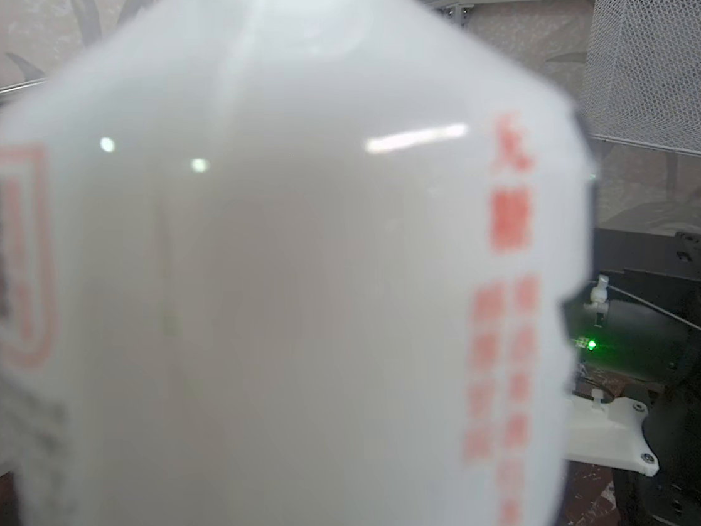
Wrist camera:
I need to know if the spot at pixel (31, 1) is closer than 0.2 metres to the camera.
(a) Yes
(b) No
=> b
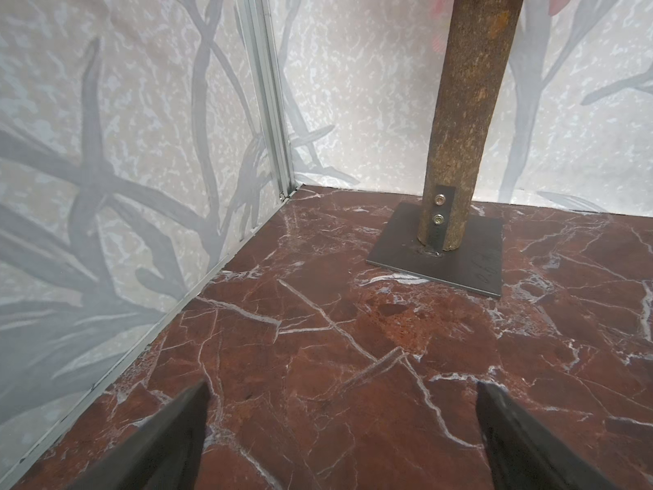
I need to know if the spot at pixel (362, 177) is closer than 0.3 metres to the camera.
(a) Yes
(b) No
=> b
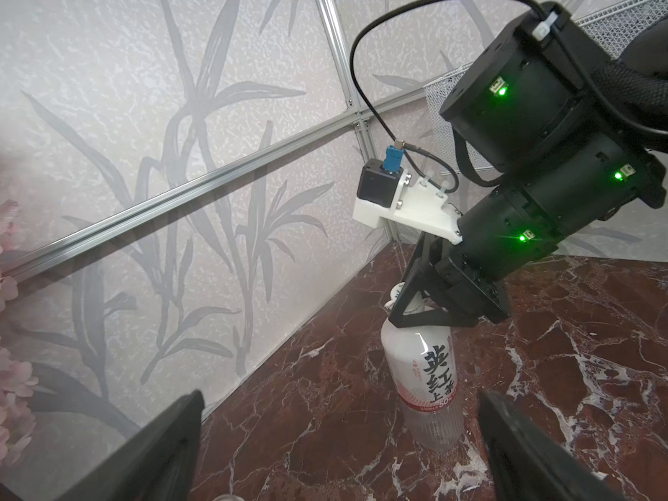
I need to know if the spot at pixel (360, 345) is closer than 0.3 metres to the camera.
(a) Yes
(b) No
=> b
